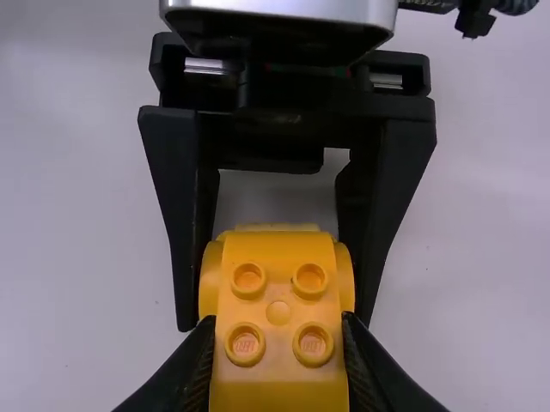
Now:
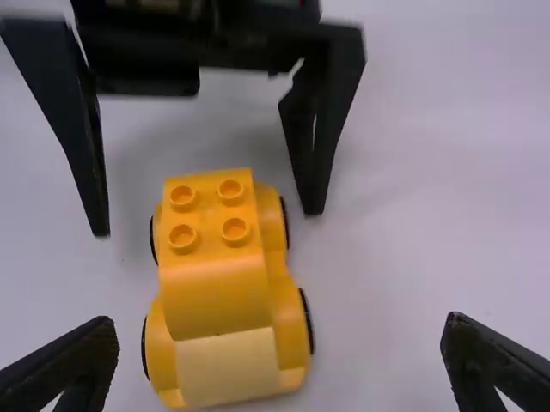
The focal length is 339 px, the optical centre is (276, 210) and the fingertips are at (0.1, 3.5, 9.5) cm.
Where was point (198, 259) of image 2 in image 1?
[262, 376]
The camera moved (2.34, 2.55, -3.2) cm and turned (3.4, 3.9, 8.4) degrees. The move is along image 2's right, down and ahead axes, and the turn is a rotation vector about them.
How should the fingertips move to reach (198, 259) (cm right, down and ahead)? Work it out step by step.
Match in image 1: (262, 376)
Lens distortion: small
With the camera's turn undone = (262, 376) rotated by (-3.4, -3.9, -8.4) degrees = (265, 404)
Shift in y = 404 - 259 = 145 px
Pixels from centre = 404 - 210 = 194 px
Depth = (focal length · move down - pixels from centre · move ahead) / shift = (339 · 2.55 - 194 · (-3.2)) / 145 = (864.45 - (-620.8)) / 145 = 1485.25 / 145 = 10.2 cm
Right of the camera = (x - centre x) · depth / focal length = (198 - 276) · 10.2 / 339 = -2.3 cm
Down from the camera = (y - centre y) · depth / focal length = (259 - 210) · 10.2 / 339 = 1.5 cm
From the fingertips = (right, down, depth) - fingertips = (-2.3, 1.5, 10.2) - (0.1, 3.5, 9.5) = (-2.4, -2.0, 0.7) cm
Between the fingers? maybe
